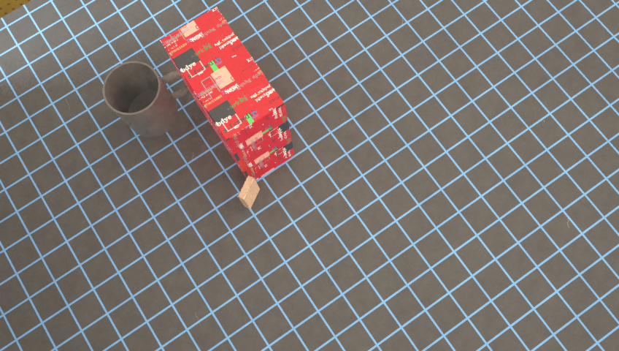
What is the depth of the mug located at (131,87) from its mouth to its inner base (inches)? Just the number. 3.4
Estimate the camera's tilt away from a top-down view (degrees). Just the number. 15
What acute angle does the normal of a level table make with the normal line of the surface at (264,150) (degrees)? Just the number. 90
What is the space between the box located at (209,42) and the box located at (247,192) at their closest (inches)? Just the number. 0.2
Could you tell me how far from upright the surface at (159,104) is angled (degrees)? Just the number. 1
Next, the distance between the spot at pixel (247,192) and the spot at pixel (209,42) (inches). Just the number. 7.6
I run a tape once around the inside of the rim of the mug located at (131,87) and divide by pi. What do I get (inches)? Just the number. 2.8
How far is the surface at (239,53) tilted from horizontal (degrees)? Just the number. 0
